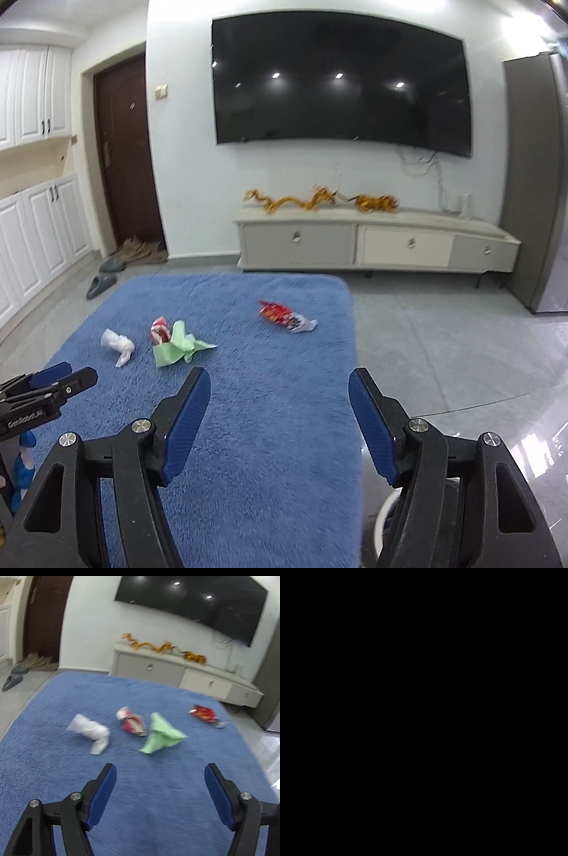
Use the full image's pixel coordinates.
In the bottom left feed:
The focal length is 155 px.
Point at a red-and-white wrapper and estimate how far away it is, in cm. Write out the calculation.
Position in the image: (132, 722)
Edge pixels: (125, 731), (137, 714)
Apparent span = √((137 - 125)² + (731 - 714)²) = 21 px
True span ≈ 4.1 cm
Depth = focal length · true span / apparent span = 155 · 4.1 / 21 = 30.3 cm
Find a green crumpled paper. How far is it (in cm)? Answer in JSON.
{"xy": [161, 734], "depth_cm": 28.1}
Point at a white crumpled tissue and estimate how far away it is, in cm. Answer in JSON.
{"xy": [90, 731], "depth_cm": 24.4}
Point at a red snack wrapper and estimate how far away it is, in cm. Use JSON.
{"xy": [204, 713], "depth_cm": 40.9}
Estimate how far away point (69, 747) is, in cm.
23.4
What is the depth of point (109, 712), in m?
0.338
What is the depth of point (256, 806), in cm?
6.2
